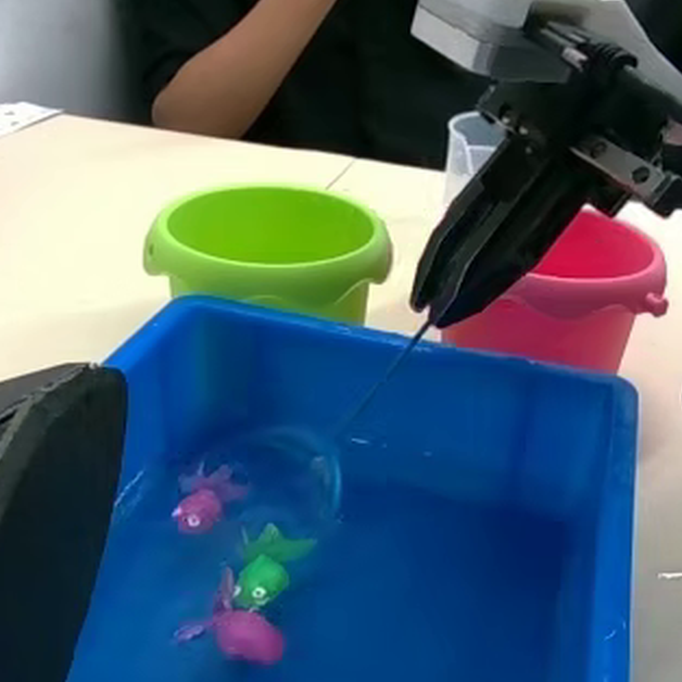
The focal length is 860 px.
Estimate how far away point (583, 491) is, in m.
0.323
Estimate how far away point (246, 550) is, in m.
0.313
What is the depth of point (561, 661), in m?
0.268
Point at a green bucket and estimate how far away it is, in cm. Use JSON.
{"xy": [268, 246], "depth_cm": 47.4}
